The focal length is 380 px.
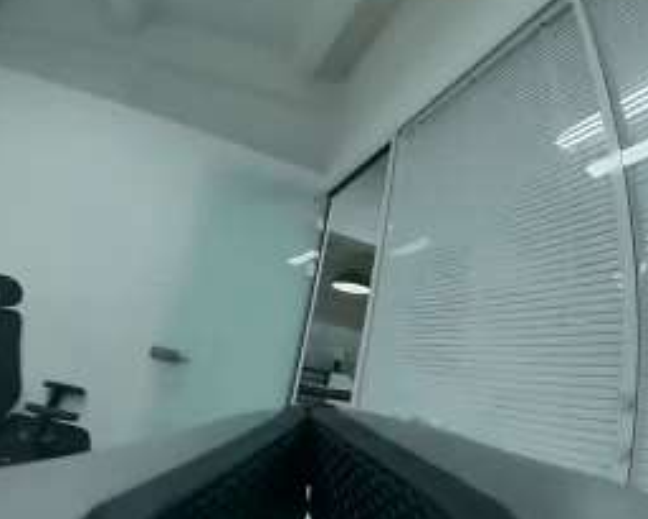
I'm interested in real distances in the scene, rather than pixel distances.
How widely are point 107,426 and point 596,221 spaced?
2540 mm

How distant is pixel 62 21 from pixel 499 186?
3.349m

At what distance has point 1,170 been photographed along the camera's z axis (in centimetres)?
199.8

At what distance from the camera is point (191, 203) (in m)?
2.431

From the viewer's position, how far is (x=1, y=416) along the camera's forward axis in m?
1.569

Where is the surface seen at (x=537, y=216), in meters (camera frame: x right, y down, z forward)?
(0.624, -0.114, 1.027)

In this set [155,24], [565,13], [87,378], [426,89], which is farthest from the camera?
[155,24]

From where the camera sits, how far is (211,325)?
2351 millimetres

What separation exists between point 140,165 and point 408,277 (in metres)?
1.897

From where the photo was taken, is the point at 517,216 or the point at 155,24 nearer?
the point at 517,216

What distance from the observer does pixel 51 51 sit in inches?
89.36

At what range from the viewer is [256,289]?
8.184 ft

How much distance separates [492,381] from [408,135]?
1.288m

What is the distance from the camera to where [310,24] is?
2565mm

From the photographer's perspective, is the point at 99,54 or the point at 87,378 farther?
the point at 99,54

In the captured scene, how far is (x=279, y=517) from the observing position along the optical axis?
9.9cm

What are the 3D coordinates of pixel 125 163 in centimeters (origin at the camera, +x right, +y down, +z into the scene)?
(-133.1, -62.0, 231.3)

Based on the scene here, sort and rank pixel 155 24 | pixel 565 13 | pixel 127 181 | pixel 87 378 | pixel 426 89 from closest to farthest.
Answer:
1. pixel 565 13
2. pixel 426 89
3. pixel 87 378
4. pixel 127 181
5. pixel 155 24

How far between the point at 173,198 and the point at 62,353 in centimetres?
119.2

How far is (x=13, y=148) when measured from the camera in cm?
204.3

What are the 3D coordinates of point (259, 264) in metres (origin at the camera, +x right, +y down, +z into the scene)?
(-0.429, 0.038, 2.527)

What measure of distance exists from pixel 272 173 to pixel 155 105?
1019mm
